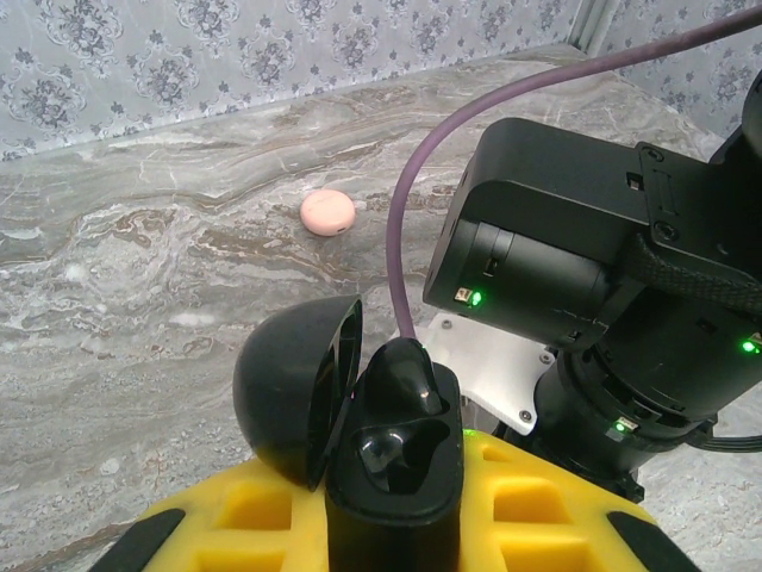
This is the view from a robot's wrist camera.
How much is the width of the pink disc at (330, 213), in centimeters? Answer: 4.9 cm
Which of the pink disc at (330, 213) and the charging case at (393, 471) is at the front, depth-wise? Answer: the charging case
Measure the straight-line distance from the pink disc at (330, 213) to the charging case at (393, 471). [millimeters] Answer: 360 mm
